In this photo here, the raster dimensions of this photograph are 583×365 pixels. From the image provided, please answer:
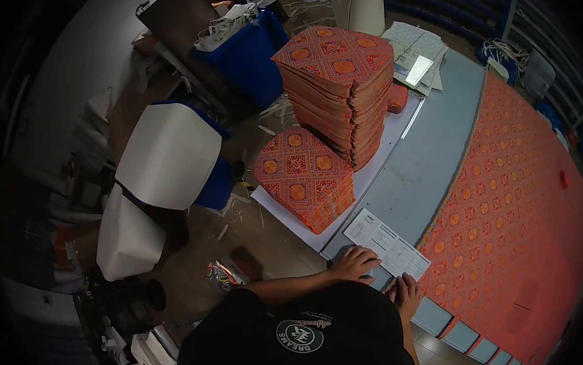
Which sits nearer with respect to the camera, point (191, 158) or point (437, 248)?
point (437, 248)

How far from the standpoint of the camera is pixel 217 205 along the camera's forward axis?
5.891 ft

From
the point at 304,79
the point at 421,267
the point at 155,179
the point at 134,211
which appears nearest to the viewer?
the point at 304,79

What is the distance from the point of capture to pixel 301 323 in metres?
0.264

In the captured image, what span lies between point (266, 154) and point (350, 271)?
1.255 ft

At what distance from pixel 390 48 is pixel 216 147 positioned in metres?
1.195

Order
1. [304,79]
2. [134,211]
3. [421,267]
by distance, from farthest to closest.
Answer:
[134,211], [421,267], [304,79]

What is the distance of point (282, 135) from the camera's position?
20.73 inches

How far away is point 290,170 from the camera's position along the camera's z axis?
48.7cm

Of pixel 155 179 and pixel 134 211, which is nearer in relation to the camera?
pixel 155 179

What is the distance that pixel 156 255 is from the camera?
1.444 meters

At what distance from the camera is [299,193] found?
1.520 feet

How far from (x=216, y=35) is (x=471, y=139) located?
1809mm

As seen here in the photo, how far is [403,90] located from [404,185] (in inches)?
14.41

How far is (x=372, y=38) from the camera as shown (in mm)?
314

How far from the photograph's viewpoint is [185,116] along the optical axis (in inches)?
42.75

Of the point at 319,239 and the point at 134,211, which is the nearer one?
the point at 319,239

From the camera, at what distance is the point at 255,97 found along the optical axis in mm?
1905

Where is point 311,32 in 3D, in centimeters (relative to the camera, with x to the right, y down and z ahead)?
(4.4, -33.8, 36.2)

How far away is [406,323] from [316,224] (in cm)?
39.0

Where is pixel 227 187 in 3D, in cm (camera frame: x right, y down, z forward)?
(-59.9, 4.8, 183.5)

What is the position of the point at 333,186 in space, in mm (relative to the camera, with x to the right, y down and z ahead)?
(95, 9, 445)

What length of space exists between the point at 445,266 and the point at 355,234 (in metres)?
0.314
